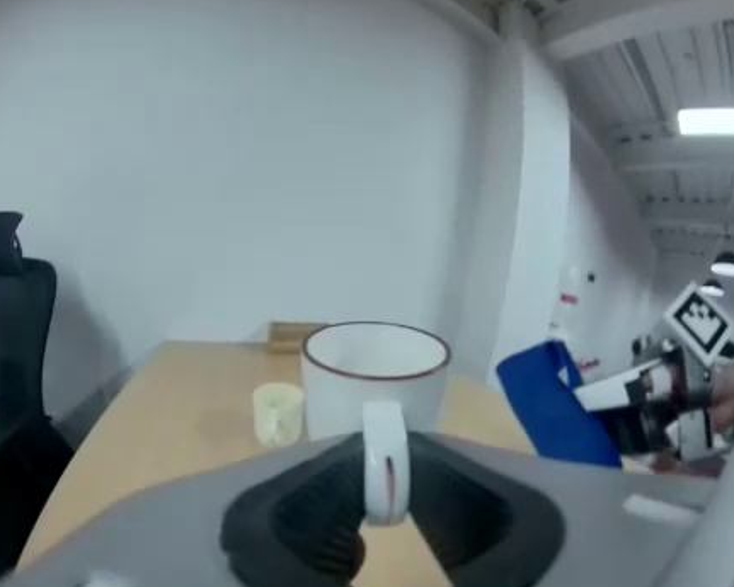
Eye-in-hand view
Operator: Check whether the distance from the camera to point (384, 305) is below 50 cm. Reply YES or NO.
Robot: NO.
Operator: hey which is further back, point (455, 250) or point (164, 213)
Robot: Point (455, 250).
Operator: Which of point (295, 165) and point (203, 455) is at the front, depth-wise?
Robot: Point (203, 455).
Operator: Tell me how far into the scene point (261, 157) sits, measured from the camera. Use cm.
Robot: ~76.4 cm.
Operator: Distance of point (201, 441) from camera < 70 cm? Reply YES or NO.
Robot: YES.
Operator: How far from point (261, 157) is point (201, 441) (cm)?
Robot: ~81.9 cm.
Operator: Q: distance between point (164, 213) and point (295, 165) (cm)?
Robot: ~45.4 cm.
